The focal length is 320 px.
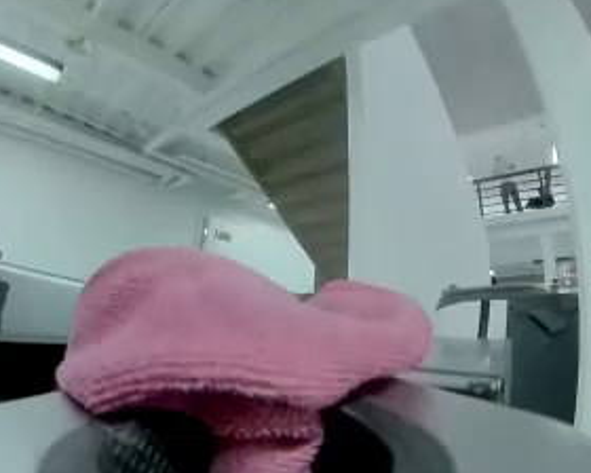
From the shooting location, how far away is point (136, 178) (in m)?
3.373

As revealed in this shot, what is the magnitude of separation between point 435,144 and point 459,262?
1.059m

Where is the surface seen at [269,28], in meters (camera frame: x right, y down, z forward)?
(-0.141, -1.351, 1.816)

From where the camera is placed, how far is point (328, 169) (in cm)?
268.2

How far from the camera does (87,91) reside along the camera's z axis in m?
2.341

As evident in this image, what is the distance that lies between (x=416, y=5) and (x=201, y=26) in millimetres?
1338

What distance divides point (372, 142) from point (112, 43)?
1.765 meters

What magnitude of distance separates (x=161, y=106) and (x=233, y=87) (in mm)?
1015

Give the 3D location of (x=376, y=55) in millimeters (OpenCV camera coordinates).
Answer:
(539, -1117, 1814)

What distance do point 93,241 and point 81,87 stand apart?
5.235ft

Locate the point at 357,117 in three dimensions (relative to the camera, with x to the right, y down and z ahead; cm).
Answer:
(33.2, -60.8, 157.5)

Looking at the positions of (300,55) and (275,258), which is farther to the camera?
(275,258)

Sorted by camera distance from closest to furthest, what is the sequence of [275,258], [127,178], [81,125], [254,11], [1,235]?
[254,11]
[1,235]
[81,125]
[127,178]
[275,258]

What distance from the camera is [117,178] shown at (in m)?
3.189

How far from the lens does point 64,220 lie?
273.6cm

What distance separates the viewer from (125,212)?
3273 mm

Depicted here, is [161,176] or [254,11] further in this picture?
[161,176]

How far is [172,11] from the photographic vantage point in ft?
5.357

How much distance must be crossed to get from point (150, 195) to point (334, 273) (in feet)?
7.674

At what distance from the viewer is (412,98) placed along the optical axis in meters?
2.287

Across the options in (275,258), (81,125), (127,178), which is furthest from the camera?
(275,258)

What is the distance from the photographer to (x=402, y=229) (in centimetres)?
172.8

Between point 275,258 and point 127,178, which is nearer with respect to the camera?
point 127,178
